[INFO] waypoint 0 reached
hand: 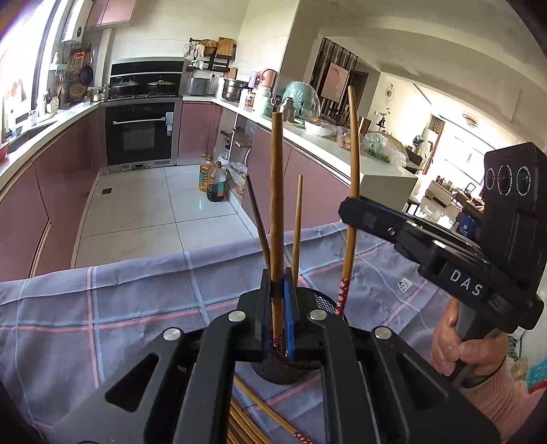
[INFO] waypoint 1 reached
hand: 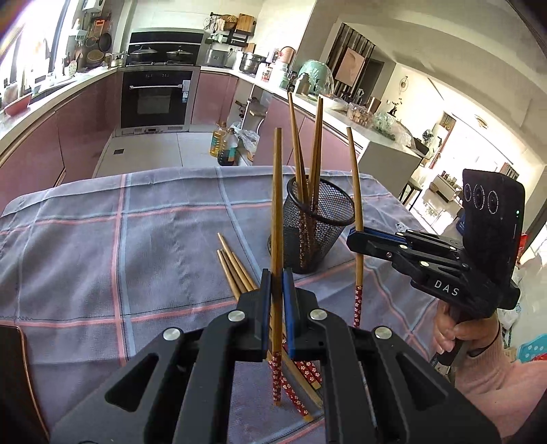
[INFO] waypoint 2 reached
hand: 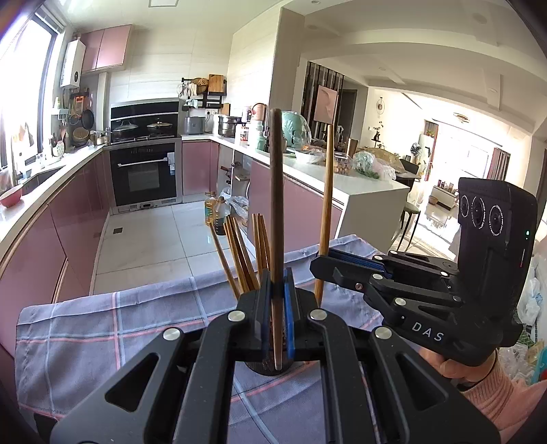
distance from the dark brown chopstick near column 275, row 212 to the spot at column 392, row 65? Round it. 396 cm
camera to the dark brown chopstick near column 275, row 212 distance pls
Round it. 10 cm
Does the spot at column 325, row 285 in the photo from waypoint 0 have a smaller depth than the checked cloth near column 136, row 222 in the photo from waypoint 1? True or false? false
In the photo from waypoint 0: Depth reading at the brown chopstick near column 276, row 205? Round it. 11 cm
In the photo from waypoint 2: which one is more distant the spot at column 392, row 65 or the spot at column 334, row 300 the spot at column 392, row 65
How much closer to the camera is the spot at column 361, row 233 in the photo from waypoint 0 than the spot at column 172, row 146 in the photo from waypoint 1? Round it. 134 cm
